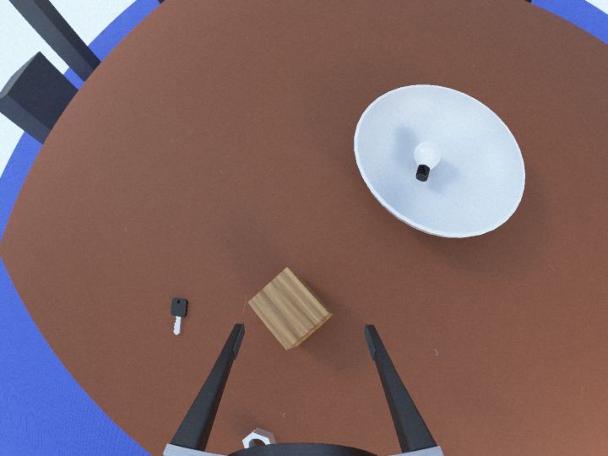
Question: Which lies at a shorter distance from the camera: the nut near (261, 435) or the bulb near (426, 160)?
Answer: nut

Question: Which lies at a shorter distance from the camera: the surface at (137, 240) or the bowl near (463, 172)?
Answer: bowl near (463, 172)

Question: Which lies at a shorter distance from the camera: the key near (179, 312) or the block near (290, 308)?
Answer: block

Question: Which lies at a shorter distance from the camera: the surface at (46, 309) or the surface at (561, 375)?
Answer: surface at (561, 375)

